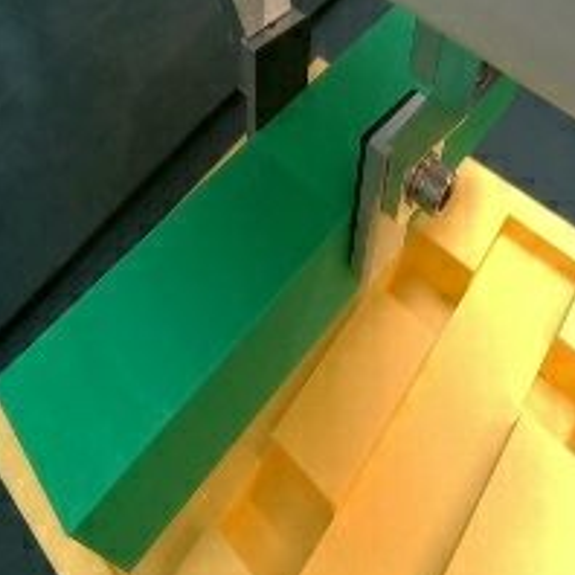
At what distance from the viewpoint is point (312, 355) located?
0.667ft

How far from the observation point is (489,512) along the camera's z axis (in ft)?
0.54

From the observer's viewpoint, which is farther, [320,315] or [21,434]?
[320,315]

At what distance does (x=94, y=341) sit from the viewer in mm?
110

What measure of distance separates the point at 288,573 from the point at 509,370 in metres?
0.11

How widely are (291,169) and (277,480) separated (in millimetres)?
109

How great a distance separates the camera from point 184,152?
32.6 cm

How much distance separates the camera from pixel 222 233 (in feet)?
0.41

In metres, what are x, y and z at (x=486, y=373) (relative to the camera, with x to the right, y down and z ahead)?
(0.087, 0.028, 0.196)

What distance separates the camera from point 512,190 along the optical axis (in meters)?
0.23

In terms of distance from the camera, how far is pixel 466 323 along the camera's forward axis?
20.6cm

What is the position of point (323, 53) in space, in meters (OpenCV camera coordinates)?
(0.029, -0.141, 0.366)

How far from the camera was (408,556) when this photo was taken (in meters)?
0.17

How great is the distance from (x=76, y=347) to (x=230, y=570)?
8.9 centimetres

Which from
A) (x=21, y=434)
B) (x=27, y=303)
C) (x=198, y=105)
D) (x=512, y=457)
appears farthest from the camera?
(x=198, y=105)

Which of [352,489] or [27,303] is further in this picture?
[27,303]

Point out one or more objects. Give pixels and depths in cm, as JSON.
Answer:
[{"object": "board", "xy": [483, 506], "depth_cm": 16.5}]

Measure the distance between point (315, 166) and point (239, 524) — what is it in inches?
4.69
